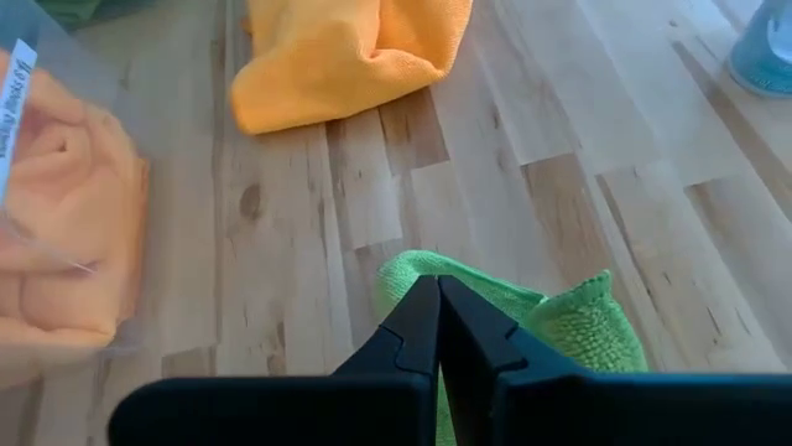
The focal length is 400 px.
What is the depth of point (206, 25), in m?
0.41
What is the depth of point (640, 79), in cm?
28.6
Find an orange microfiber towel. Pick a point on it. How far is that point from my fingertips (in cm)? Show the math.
Where the fingertips would meet: at (441, 293), depth ≈ 10.9 cm
Orange microfiber towel: at (348, 53), depth ≈ 27.6 cm
Ahead = object depth - fingertip depth = 27.6 - 10.9 = 16.7 cm
Right of the fingertips ≈ -4.8 cm
Down from the fingertips ≈ -13.6 cm
Straight-line distance = √(ahead² + right² + down²) = √(16.7² + (-4.8)² + (-13.6)²) = 22.1 cm
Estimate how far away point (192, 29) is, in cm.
40.7
